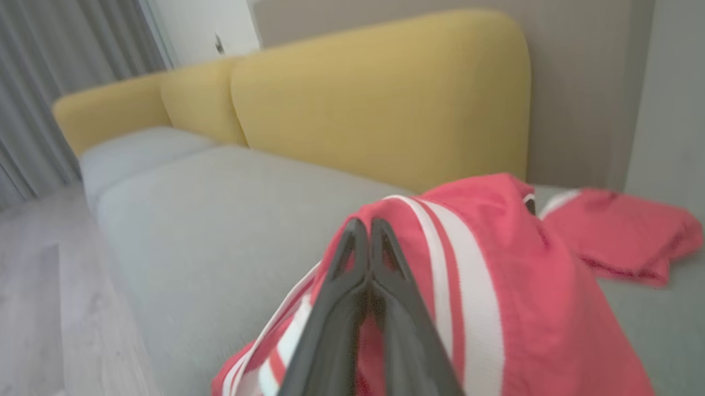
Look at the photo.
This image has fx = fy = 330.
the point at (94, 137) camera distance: 85 inches
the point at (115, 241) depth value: 33 inches
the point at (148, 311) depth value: 22 inches
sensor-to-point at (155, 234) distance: 30 inches
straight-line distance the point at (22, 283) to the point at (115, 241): 42 inches
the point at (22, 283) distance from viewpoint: 56 inches
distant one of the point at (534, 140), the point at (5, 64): The point at (5, 64)
